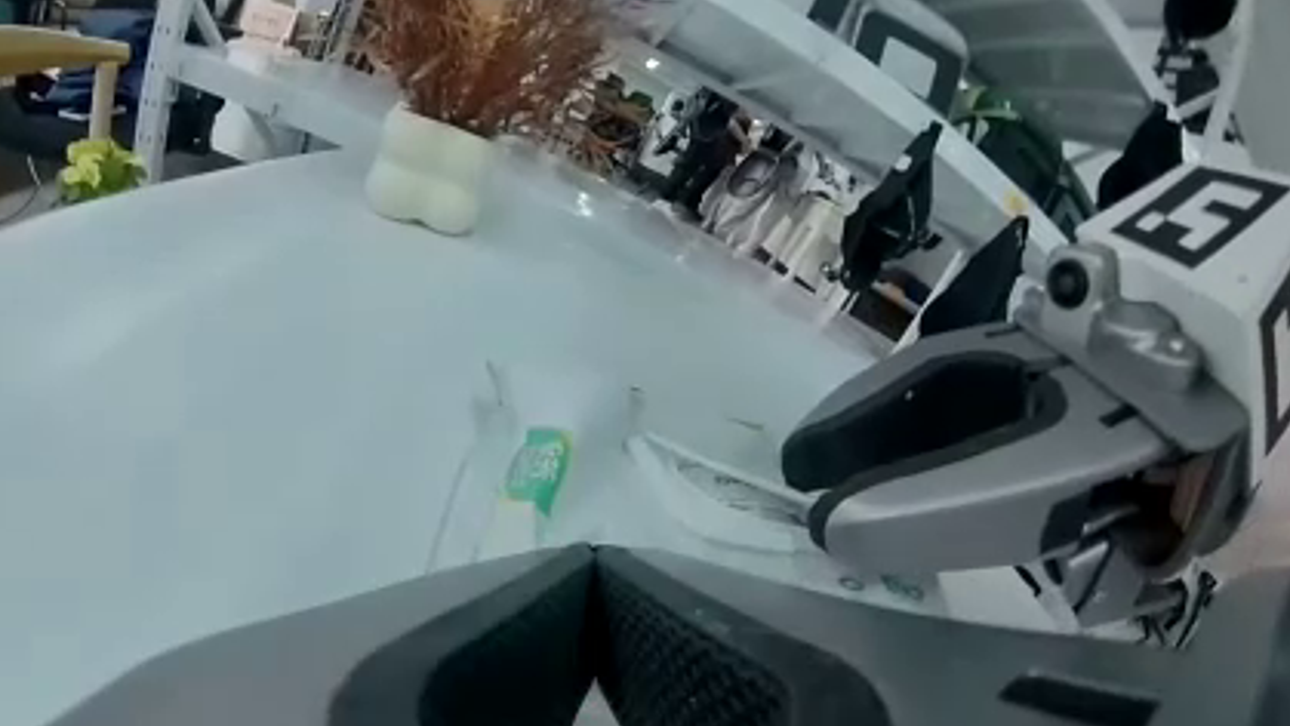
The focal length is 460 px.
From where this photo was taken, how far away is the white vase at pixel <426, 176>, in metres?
0.320m, roughly.

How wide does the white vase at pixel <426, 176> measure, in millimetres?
I'd put it at 80mm.

